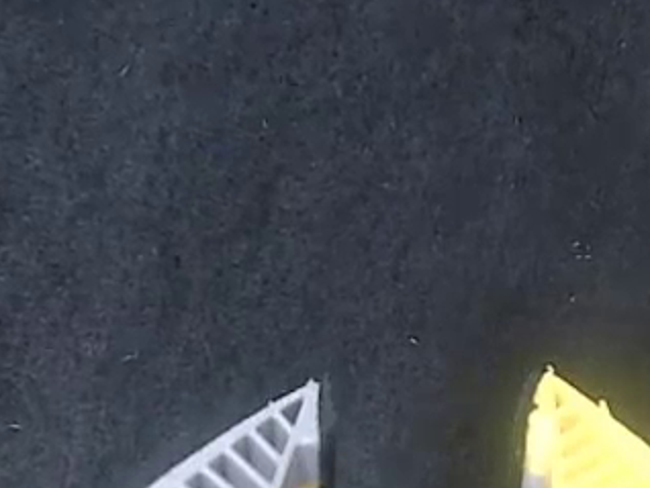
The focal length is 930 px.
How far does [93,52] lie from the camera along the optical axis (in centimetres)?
18.1

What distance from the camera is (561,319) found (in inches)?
6.50

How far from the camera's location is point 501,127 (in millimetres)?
171

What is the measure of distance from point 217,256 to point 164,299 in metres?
0.01

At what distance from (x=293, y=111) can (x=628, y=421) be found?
8.4cm

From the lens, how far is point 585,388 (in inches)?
6.41

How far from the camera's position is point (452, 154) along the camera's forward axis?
0.17 m

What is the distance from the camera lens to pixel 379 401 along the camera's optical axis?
6.56 inches

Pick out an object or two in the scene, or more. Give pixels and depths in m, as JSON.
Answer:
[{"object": "bare black table", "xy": [99, 43], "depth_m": 0.181}]

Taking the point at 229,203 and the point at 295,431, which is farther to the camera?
the point at 229,203

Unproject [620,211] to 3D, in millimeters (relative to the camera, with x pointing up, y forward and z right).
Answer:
(6, 167, 54)

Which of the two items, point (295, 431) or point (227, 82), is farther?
point (227, 82)

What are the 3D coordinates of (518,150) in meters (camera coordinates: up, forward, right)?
(0.018, 0.170, 0.036)

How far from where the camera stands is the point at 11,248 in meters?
0.18

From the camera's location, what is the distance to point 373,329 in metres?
0.17

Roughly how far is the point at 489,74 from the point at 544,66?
10 millimetres

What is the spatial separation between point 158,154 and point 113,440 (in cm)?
5.3
